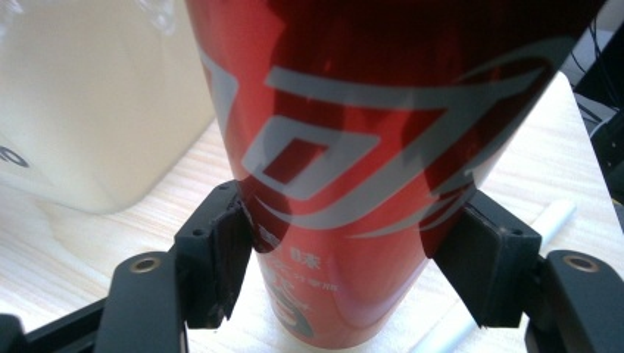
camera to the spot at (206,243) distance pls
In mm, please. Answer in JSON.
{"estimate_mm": 68}

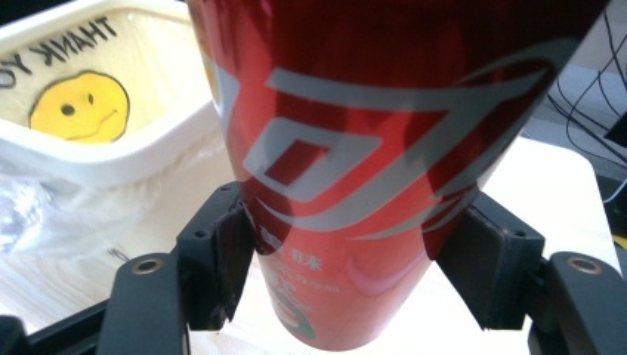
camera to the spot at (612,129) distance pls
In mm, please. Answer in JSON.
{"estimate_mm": 1240}

